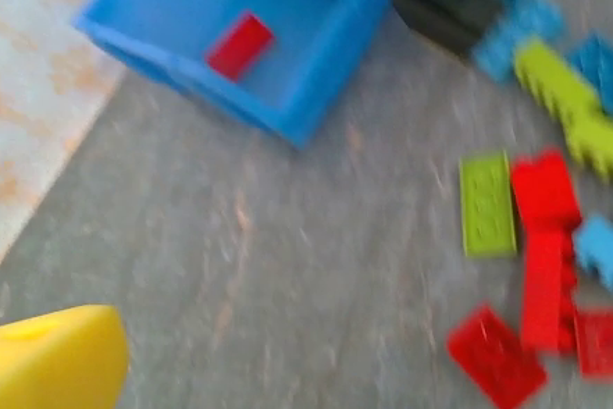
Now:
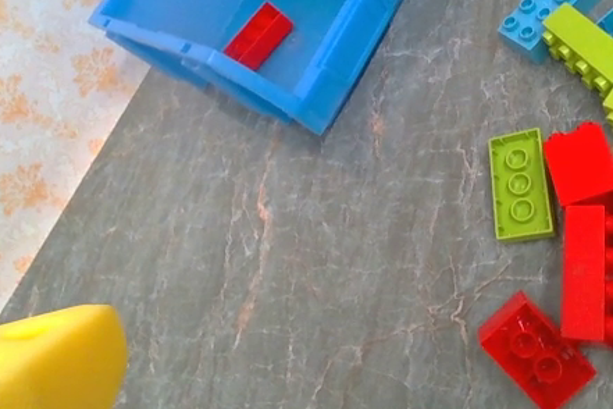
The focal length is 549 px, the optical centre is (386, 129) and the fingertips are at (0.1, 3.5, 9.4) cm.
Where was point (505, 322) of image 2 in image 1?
[470, 330]
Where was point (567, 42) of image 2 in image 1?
[535, 72]
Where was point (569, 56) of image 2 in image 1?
[535, 85]
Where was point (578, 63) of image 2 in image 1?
[544, 92]
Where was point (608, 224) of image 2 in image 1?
[564, 244]
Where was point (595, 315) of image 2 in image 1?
[551, 325]
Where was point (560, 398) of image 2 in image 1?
[517, 399]
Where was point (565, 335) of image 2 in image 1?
[523, 343]
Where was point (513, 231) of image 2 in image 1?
[480, 247]
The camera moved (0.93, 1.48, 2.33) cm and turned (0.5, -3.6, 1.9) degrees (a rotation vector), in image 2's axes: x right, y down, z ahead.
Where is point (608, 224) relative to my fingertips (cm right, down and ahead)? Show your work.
In image 1: (564, 244)
Lens distortion: small
With the camera's turn undone = (564, 244) rotated by (-0.5, 3.6, -1.9) degrees = (607, 245)
Shift in y = 245 - 224 = 21 px
Pixels from centre = 245 - 129 = 116 px
Depth = (focal length * move down - pixels from centre * move ahead) / shift = (549 * 1.48 - 116 * 2.33) / 21 = (812.52 - 270.28) / 21 = 542.24 / 21 = 25.8 cm
Right of the camera = (x - centre x) * depth / focal length = (608 - 386) * 25.8 / 549 = 10.4 cm
Down from the camera = (y - centre y) * depth / focal length = (224 - 129) * 25.8 / 549 = 4.5 cm
From the fingertips = (right, down, depth) - fingertips = (10.4, 4.5, 25.8) - (0.1, 3.5, 9.4) = (10.3, 1.0, 16.4) cm
Would closing now pinch that exact spot? no
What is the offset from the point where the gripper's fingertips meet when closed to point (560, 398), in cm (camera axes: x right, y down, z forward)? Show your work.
In image 1: (517, 399)
Lens distortion: small
With the camera's turn undone = (517, 399) rotated by (-0.5, 3.6, -1.9) degrees = (564, 405)
Shift in y = 405 - 398 = 7 px, too small to triangulate
Estimated depth ~ 25.8 cm
Right of the camera ~ 8.3 cm
Down from the camera ~ 12.8 cm
From the fingertips = (right, down, depth) - fingertips = (8.3, 12.8, 25.8) - (0.1, 3.5, 9.4) = (8.2, 9.3, 16.4) cm
Would closing now pinch that exact spot? no
